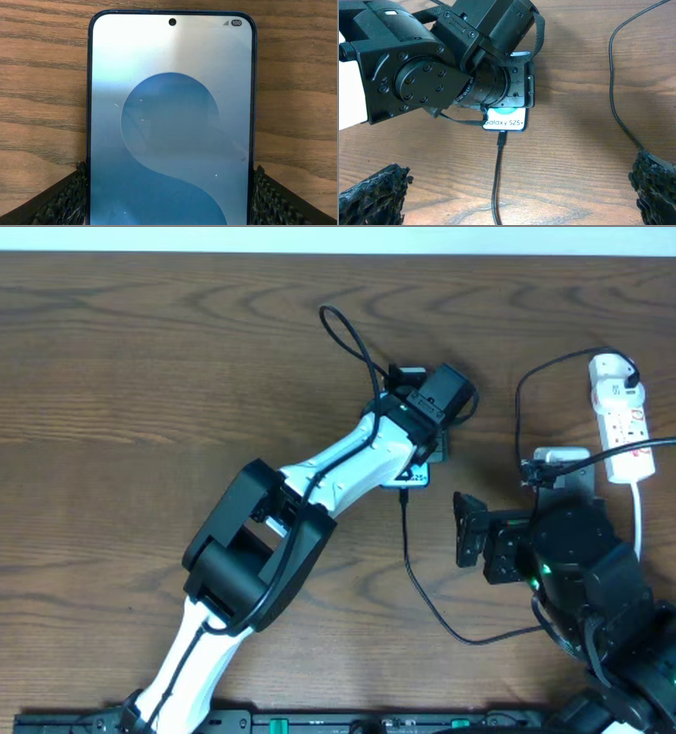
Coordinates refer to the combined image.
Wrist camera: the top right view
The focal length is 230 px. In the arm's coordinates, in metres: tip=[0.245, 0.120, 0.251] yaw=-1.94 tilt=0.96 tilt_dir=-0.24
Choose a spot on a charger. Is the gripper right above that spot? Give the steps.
Charger: pixel (502, 138)
Going straight down, the gripper lands at: (545, 214)
Error right in the picture ≈ -0.063 m
Error up in the picture ≈ 0.110 m
Picture right, in the arm's axes = (cos(yaw), sin(yaw)) = (cos(-1.94), sin(-1.94)) = (-0.361, -0.933)
Picture up, in the arm's axes = (-sin(yaw), cos(yaw)) = (0.933, -0.361)
Move = error right × picture right + error up × picture up = -0.063 × (-0.361, -0.933) + 0.110 × (0.933, -0.361) = (0.125, 0.019) m
New position = tip + move = (0.245, 0.120) + (0.125, 0.019) = (0.370, 0.139) m
Length of the move = √(0.125² + 0.019²) = 0.126 m
Lined up (within 0.02 m)? 0.126 ≥ 0.02, so no
